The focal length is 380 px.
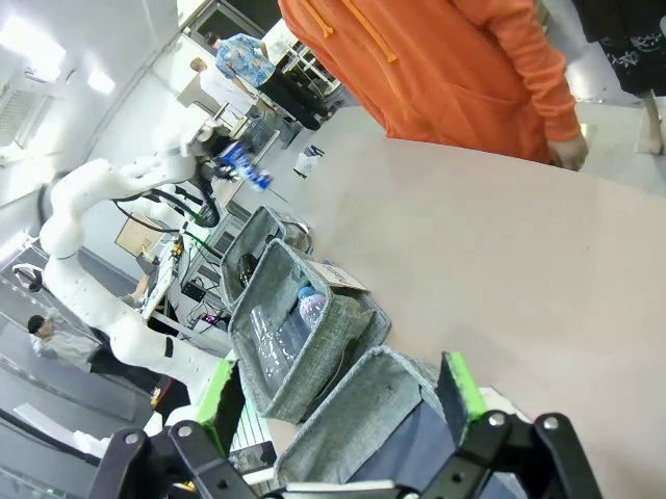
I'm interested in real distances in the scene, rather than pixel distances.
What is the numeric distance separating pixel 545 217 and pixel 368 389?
0.30 m

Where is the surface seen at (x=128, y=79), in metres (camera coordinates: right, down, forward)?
(-2.902, -2.518, 4.350)

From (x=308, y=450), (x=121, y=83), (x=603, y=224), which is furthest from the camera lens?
(x=121, y=83)

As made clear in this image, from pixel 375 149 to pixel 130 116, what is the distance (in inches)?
209.41

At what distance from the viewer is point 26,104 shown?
7.555ft

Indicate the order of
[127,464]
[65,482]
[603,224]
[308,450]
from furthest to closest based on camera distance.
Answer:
[65,482]
[308,450]
[603,224]
[127,464]

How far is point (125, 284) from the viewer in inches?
201.62

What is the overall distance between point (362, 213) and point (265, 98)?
4.20 meters

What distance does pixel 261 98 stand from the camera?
4361 millimetres

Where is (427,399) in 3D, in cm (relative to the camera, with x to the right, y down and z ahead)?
(10.6, 16.2, 39.6)

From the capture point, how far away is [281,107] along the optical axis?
4502 millimetres

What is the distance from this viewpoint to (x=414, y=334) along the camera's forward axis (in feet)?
1.59

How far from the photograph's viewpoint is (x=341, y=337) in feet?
1.61

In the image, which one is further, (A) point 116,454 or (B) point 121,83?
(B) point 121,83

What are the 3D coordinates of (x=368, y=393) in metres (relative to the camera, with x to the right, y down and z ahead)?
(0.043, 0.163, 0.428)

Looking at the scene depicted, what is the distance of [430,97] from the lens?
67.2 cm

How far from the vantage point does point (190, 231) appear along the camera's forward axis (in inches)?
98.44

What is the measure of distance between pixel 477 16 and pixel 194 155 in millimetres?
747

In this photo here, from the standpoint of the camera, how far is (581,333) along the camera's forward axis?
12.17 inches

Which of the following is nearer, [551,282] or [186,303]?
[551,282]

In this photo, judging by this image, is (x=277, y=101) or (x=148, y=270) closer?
(x=148, y=270)

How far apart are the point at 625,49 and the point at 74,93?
14.853 ft

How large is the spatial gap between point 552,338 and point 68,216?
1060 millimetres
